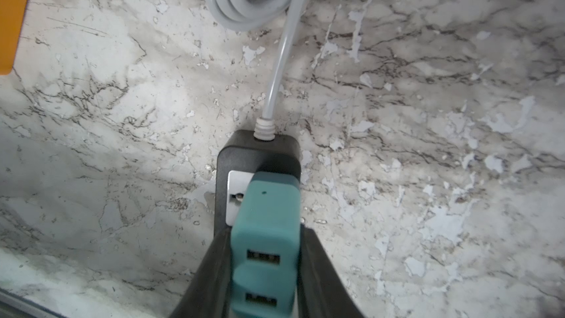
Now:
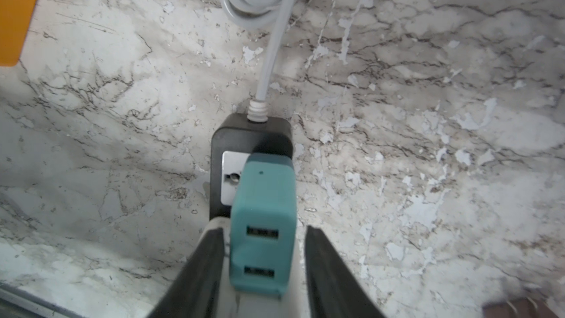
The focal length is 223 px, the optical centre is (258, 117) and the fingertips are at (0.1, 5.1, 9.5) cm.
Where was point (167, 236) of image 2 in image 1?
[169, 248]
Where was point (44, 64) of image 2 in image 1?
[38, 72]
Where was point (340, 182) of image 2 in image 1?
[353, 192]
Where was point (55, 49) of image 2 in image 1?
[48, 55]
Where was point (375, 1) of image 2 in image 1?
out of view
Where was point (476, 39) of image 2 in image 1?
[511, 28]
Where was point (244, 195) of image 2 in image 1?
[245, 217]
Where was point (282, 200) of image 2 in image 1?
[284, 223]
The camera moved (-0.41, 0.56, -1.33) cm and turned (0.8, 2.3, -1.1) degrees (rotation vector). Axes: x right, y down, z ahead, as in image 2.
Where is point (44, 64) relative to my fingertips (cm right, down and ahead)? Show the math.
Same point in image 1: (38, 72)
Lens distortion: small
Corrected for the turn = (38, 72) rotated by (-0.8, -2.3, 1.1) degrees = (21, 69)
Shift in x = 21 - 44 = -23 px
Pixels from centre = 21 - 258 = -237 px
Depth = (focal length * move right - pixels from centre * move ahead) / shift = (223 * (-0.41) - (-237) * (-1.33)) / (-23) = (-91.43 - 315.21) / (-23) = -406.64 / (-23) = 17.7 cm
Right of the camera ~ -17.0 cm
Down from the camera ~ -4.0 cm
Offset = (right, down, depth) - fingertips = (-17.0, -4.0, 17.7) - (0.1, 5.1, 9.5) = (-17.1, -9.1, 8.2) cm
Would closing now pinch that exact spot? no
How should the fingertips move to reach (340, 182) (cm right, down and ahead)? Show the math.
Same point in image 1: (353, 192)
Lens distortion: small
Corrected for the turn = (353, 192) rotated by (-0.8, -2.3, 1.1) degrees = (342, 196)
Shift in y = 196 - 182 = 14 px
Pixels from centre = 196 - 117 = 79 px
Depth = (focal length * move down - pixels from centre * move ahead) / shift = (223 * 0.56 - 79 * (-1.33)) / 14 = (124.88 - (-105.07)) / 14 = 229.95 / 14 = 16.4 cm
Right of the camera ~ 6.1 cm
Down from the camera ~ 4.4 cm
Offset = (right, down, depth) - fingertips = (6.1, 4.4, 16.4) - (0.1, 5.1, 9.5) = (6.0, -0.7, 6.9) cm
Would closing now pinch that exact spot? no
